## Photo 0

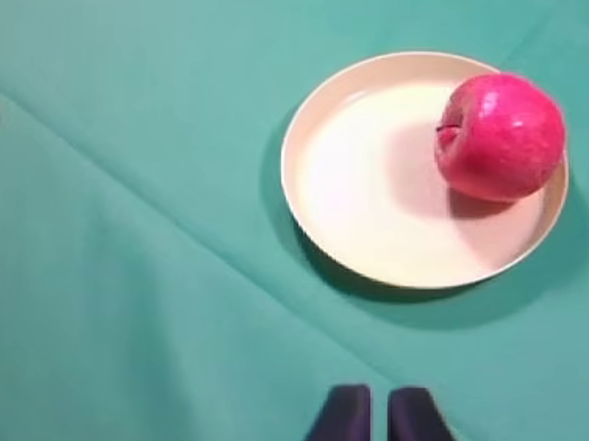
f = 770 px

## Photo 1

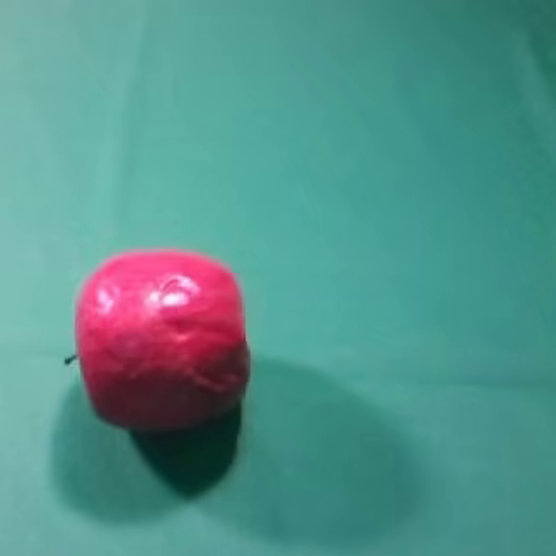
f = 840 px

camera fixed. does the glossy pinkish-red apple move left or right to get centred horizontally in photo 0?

left

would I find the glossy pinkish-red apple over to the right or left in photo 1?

left

